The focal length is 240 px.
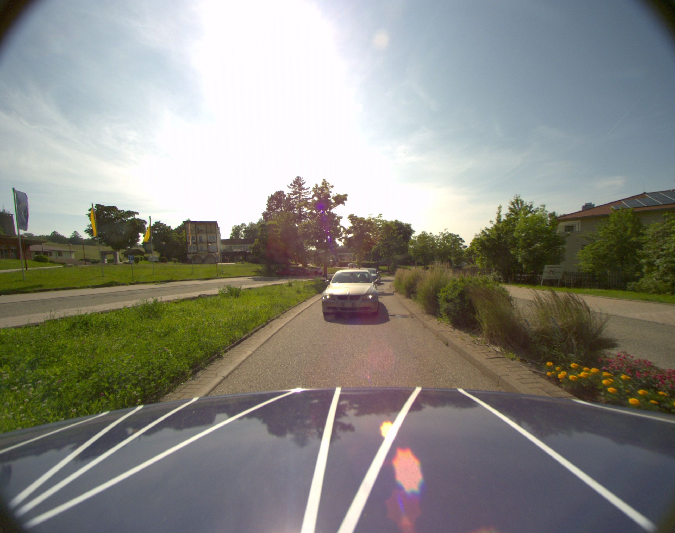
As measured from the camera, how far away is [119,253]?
6174 cm

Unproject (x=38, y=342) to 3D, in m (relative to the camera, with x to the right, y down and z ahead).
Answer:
(-4.81, 1.18, 3.79)

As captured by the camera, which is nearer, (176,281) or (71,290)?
(71,290)

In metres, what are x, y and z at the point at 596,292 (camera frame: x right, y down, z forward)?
(12.50, 1.14, 11.50)

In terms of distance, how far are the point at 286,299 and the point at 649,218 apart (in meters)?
40.2

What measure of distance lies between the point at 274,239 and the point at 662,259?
38675 mm

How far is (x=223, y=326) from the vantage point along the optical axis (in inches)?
228

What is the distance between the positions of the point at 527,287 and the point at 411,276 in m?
8.86

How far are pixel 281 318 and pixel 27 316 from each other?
405 inches

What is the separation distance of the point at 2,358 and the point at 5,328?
6312mm

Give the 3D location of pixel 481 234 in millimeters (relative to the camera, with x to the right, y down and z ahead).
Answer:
(10542, -2566, 17549)

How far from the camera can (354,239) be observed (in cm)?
3448

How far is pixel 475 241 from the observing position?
61.0 feet

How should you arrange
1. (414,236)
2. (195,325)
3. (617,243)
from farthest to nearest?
(414,236) > (617,243) > (195,325)

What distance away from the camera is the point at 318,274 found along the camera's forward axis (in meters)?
45.0

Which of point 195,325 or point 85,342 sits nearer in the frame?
point 85,342

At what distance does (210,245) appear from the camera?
7037cm

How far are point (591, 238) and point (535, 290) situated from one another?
61.8 ft

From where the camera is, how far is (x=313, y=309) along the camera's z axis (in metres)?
9.30

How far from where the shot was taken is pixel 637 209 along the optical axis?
26.8 metres

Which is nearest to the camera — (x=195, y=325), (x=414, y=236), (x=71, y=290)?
(x=195, y=325)

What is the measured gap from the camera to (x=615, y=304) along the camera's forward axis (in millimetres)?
8549

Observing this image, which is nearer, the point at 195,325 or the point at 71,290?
the point at 195,325
